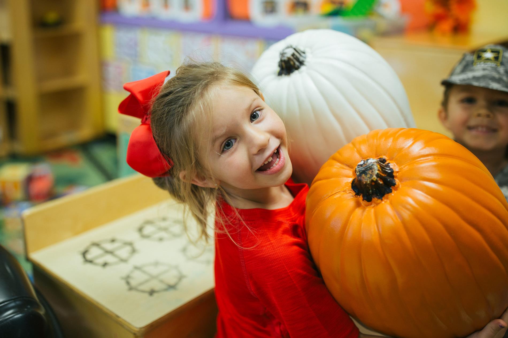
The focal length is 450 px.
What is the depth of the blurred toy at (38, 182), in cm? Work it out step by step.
Edge pixels: (40, 163), (40, 202)
Actual size ~ 24.6 cm
Apparent size = 202 - 163 = 39 px
Distance = focal length * actual size / apparent size = 450 * 24.6 / 39 = 283.8 cm
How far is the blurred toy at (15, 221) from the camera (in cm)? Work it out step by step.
Edge pixels: (19, 201), (18, 235)
Actual size ~ 18.9 cm
Apparent size = sqrt((19 - 18)**2 + (235 - 201)**2) = 34 px
Distance = focal length * actual size / apparent size = 450 * 18.9 / 34 = 250.1 cm
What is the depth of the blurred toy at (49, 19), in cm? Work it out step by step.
Edge pixels: (40, 20), (62, 20)
Actual size ~ 18.5 cm
Apparent size = 62 - 40 = 22 px
Distance = focal length * actual size / apparent size = 450 * 18.5 / 22 = 378.4 cm
